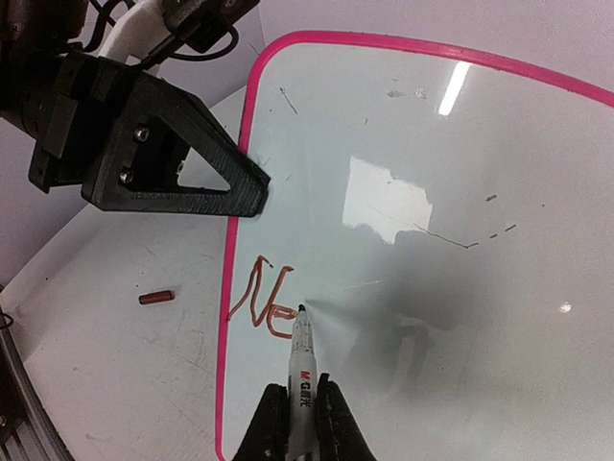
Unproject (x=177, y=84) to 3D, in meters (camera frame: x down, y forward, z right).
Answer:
(-0.288, 0.575, -0.242)

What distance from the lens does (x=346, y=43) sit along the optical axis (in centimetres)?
12.0

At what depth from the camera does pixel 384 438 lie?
0.148 m

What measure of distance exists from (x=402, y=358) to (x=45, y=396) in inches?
16.00

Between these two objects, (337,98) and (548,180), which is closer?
(548,180)

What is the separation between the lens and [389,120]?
0.396 feet

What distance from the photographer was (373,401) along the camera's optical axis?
146mm

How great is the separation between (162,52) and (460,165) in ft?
0.512

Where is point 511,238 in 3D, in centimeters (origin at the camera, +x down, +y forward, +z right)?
(0.3, 10.9, 8.1)

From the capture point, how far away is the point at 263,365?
0.557 feet

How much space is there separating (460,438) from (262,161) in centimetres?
16.8

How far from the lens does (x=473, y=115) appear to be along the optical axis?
107 millimetres

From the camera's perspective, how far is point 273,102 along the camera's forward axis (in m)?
0.139

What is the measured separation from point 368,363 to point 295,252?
6.3 centimetres

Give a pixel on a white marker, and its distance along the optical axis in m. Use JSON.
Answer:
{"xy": [304, 371], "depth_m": 0.103}

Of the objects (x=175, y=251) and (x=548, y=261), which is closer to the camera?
(x=548, y=261)

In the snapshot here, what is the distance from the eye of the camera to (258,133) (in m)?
0.145

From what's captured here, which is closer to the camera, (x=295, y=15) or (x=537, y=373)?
(x=537, y=373)
